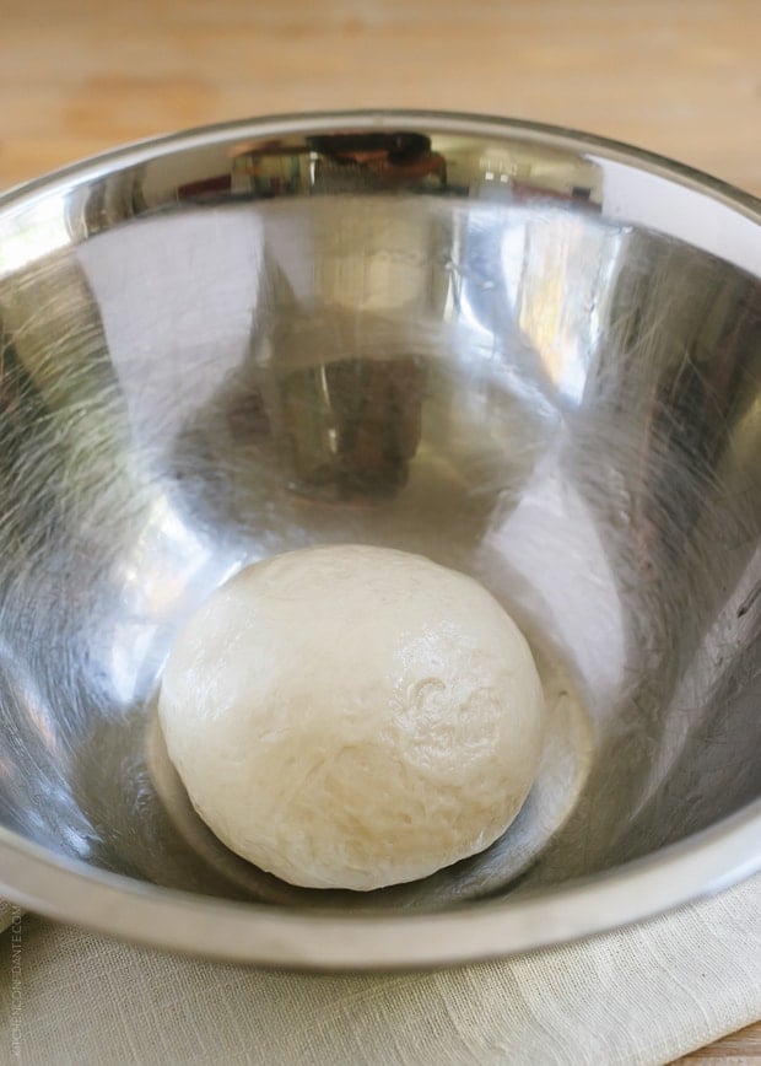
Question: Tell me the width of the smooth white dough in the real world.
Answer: 5.0 inches

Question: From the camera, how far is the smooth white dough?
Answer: 19.6 inches

